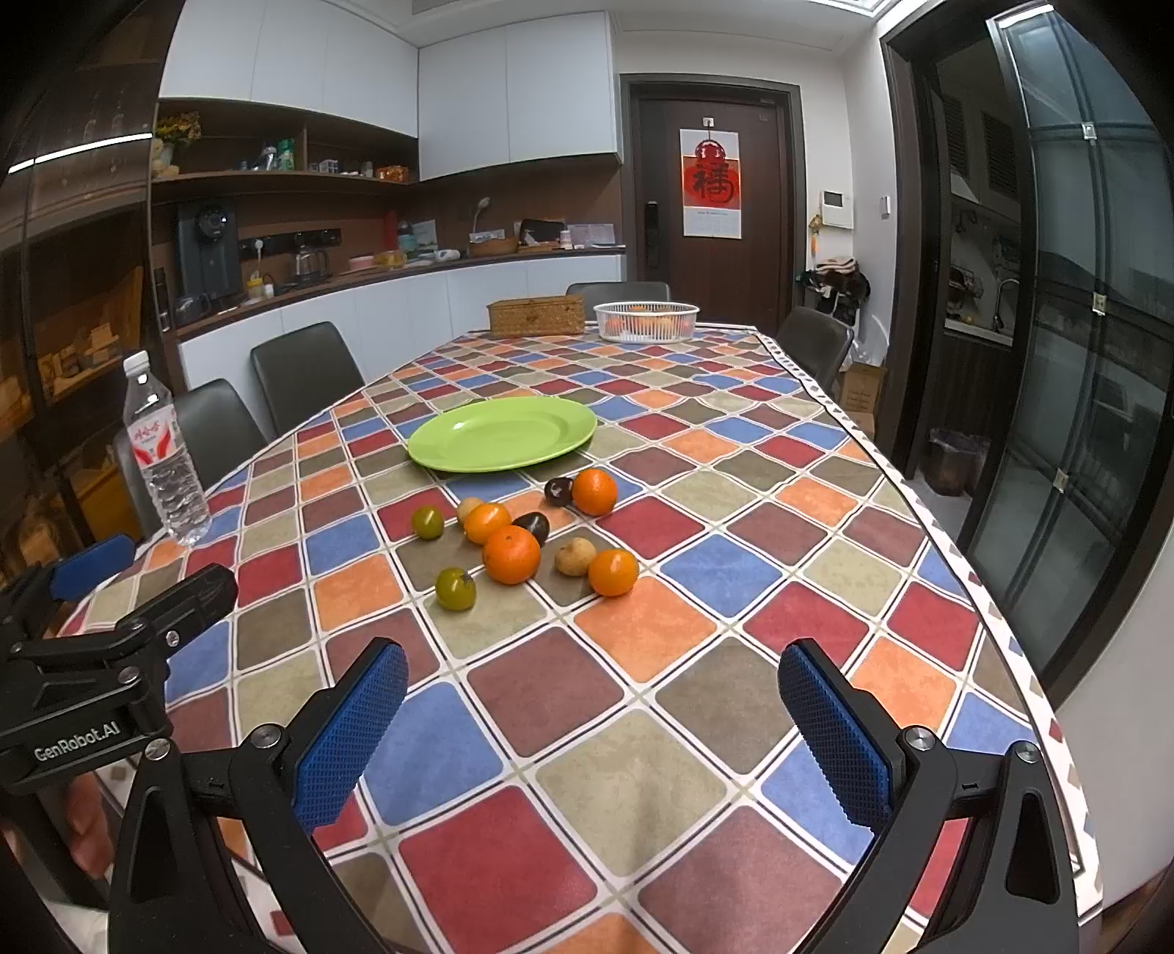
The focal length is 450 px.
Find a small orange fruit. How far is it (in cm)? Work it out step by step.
Location: (613, 571)
Opposite edges: (588, 572), (637, 572)
Apparent size = 637 − 588 = 49 px
Actual size ≈ 3.2 cm
Depth = focal length × actual size / apparent size = 450 × 3.2 / 49 = 29.4 cm
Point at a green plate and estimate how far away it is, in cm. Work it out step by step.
Location: (507, 432)
Opposite edges: (407, 447), (596, 420)
Apparent size = √((596 − 407)² + (447 − 420)²) = 191 px
Actual size ≈ 21.9 cm
Depth = focal length × actual size / apparent size = 450 × 21.9 / 191 = 51.6 cm
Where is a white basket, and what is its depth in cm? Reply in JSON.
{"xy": [633, 323], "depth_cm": 100.0}
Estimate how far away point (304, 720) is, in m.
0.068
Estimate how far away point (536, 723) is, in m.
0.214
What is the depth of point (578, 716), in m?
0.217
